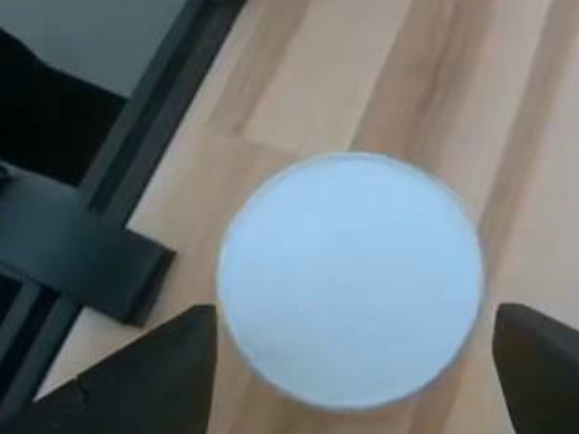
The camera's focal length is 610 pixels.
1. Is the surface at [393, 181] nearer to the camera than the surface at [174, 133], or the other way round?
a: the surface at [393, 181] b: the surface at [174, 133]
a: the surface at [393, 181]
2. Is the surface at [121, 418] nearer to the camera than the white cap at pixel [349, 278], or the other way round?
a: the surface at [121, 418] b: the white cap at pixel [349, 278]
a: the surface at [121, 418]
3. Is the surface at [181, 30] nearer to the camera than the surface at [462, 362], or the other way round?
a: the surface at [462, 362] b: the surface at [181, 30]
a: the surface at [462, 362]
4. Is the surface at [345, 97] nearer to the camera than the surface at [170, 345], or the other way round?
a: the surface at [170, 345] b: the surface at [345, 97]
a: the surface at [170, 345]
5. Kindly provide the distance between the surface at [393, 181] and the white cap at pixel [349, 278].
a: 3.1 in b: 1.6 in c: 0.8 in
c: 0.8 in
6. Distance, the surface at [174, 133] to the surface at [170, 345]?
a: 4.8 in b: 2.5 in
a: 4.8 in
